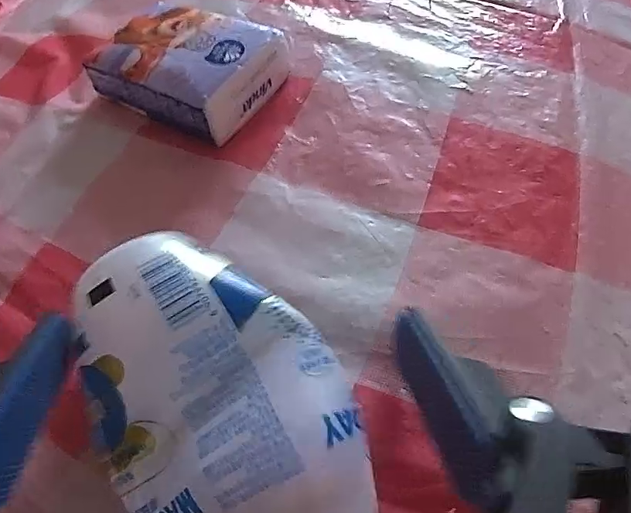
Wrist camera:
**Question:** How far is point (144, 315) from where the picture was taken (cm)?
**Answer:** 9.9

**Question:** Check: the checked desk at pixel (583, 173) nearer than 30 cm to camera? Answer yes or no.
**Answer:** yes

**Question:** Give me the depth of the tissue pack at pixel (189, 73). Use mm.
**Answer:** 154

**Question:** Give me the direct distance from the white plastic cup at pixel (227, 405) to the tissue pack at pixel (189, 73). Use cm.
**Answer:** 11.5

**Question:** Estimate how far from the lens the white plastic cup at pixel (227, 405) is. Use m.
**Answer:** 0.096

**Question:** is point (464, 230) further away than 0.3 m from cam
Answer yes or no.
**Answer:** no

